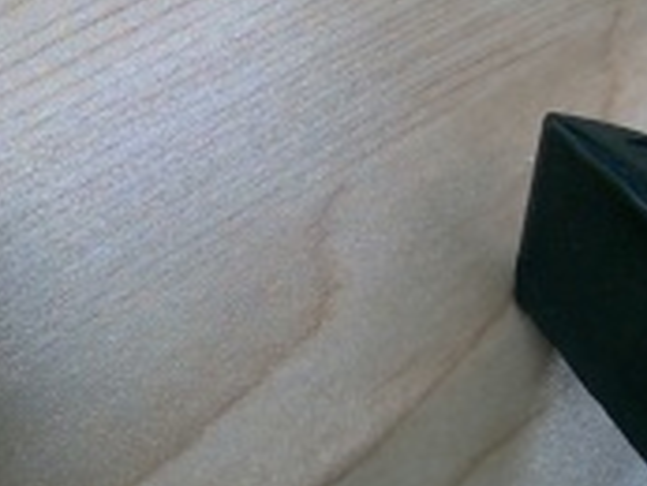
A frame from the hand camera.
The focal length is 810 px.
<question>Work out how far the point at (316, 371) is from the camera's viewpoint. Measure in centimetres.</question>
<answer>10.4 centimetres.</answer>
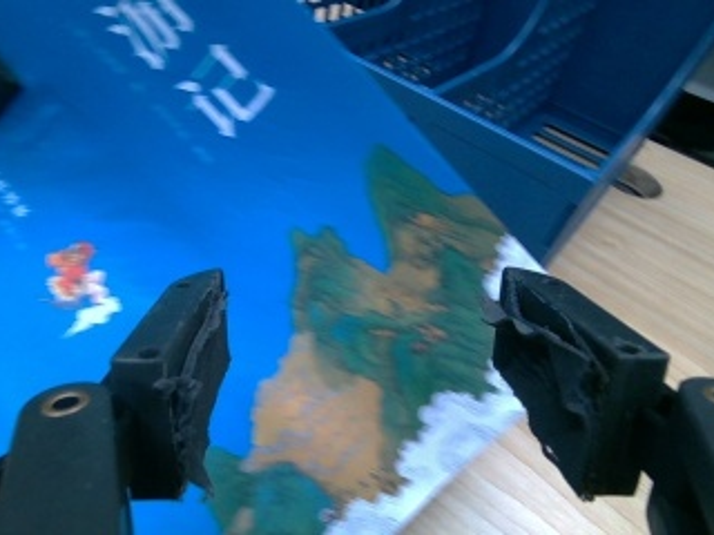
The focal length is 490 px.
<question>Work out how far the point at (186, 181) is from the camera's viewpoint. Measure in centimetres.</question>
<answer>16.2 centimetres.</answer>
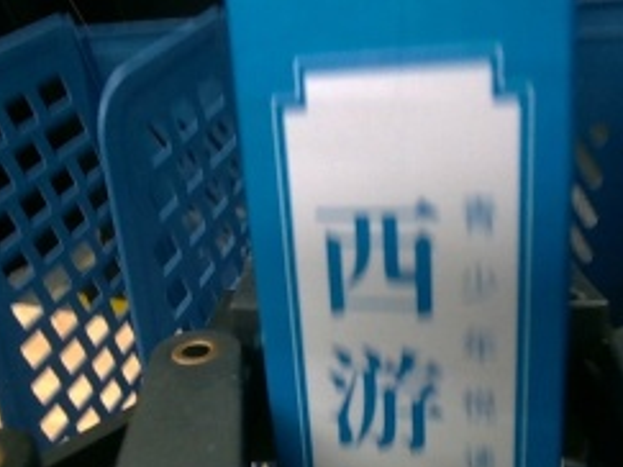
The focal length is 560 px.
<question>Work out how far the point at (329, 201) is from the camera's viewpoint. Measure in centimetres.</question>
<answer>6.3 centimetres.</answer>
